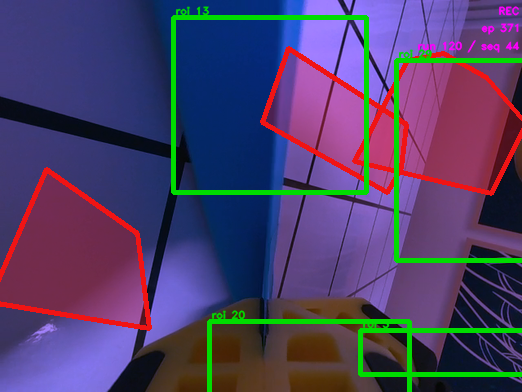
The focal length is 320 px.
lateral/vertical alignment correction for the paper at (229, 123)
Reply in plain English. 0.4 in to the left and 2.0 in up in the gripper's frame.
